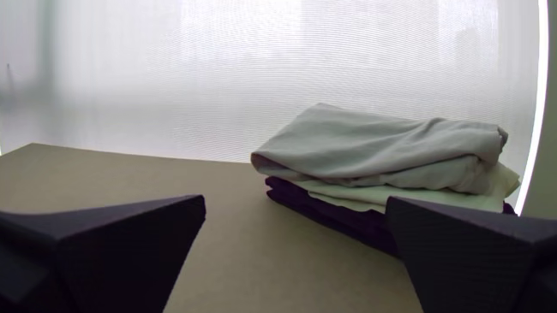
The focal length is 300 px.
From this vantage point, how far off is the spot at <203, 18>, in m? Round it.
0.57 m
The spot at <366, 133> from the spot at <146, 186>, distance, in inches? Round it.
15 in
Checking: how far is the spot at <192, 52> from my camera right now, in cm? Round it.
60 cm
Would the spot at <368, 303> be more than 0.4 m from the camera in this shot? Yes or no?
no
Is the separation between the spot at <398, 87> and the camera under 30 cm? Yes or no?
no
